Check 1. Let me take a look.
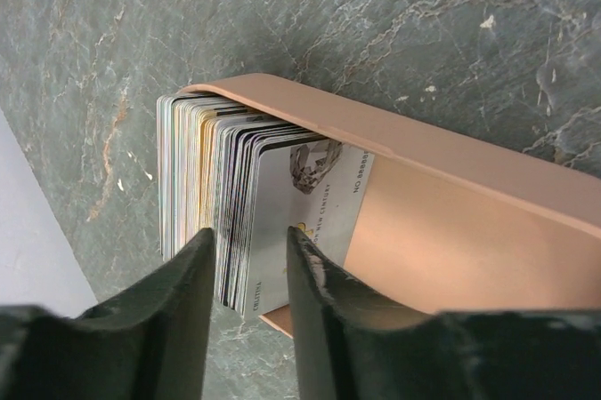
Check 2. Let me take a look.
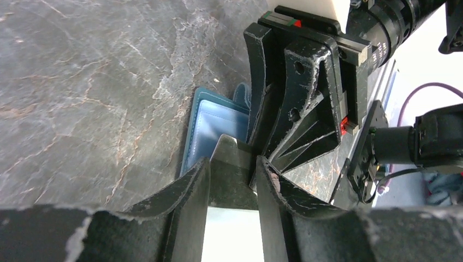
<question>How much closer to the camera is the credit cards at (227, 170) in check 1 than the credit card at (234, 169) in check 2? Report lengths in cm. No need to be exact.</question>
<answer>4</answer>
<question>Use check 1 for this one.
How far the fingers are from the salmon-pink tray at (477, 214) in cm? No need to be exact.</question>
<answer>8</answer>
